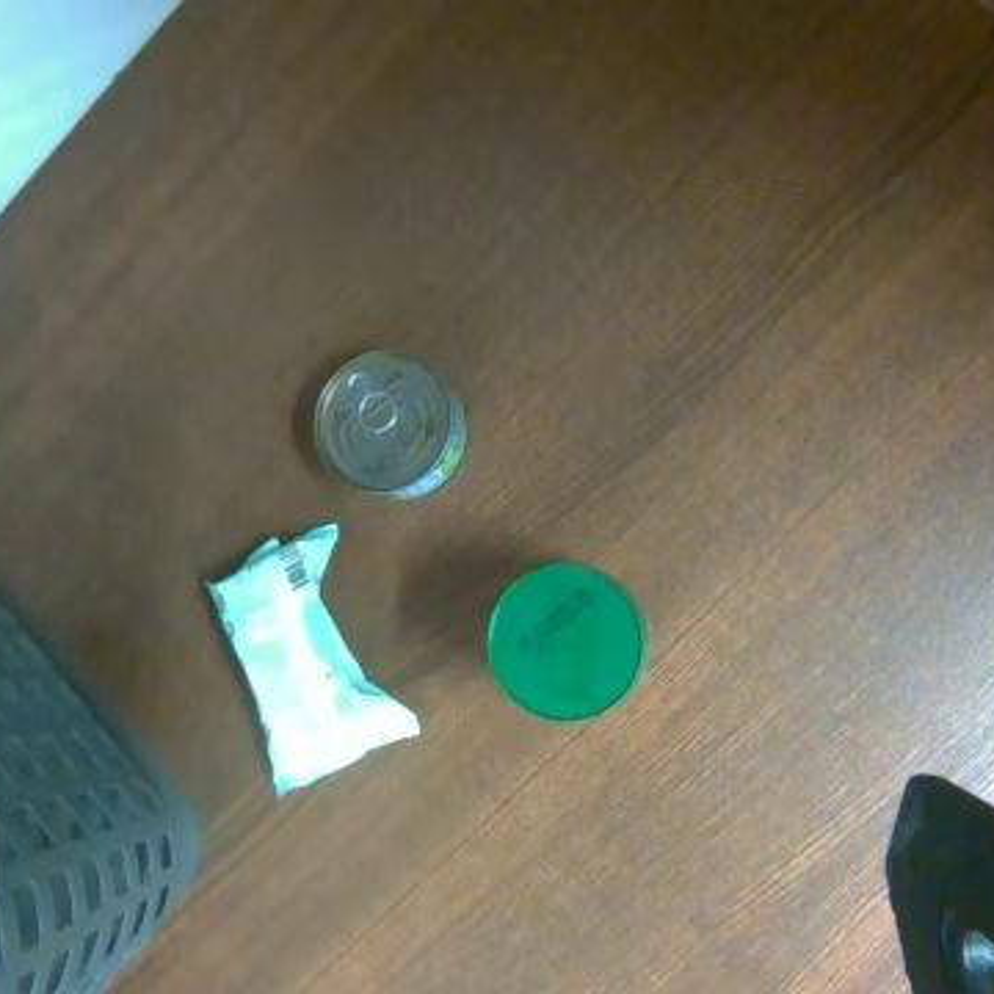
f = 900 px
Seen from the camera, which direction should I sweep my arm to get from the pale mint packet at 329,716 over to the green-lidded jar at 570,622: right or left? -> Right.
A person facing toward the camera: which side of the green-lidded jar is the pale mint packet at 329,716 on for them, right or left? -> Right.
